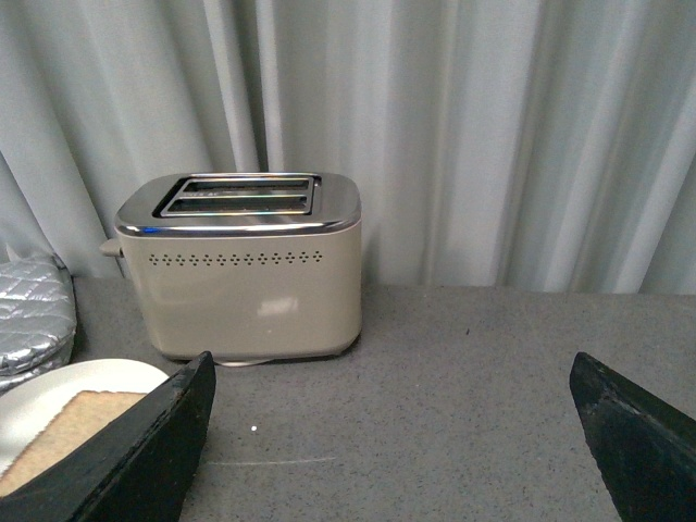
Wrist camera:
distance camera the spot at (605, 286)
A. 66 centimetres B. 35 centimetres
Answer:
A
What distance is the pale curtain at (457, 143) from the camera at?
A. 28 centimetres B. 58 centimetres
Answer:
B
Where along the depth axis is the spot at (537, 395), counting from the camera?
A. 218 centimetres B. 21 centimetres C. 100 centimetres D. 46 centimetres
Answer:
D
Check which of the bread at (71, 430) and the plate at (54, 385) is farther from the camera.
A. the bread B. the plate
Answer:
B
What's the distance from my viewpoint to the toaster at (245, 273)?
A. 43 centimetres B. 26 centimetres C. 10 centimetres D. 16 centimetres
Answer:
A
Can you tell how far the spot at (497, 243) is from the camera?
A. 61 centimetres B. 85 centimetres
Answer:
A
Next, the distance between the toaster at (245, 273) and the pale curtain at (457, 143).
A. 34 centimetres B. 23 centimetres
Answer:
A
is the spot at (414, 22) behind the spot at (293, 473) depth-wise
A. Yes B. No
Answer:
A
